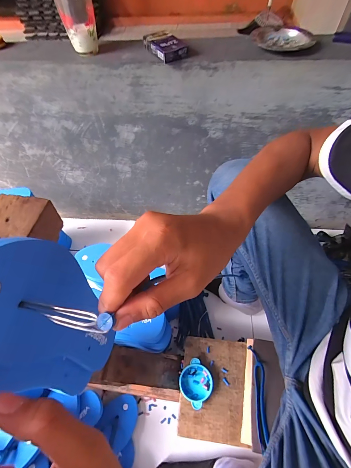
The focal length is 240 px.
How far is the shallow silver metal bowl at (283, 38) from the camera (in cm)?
47.1
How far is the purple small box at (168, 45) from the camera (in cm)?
47.5
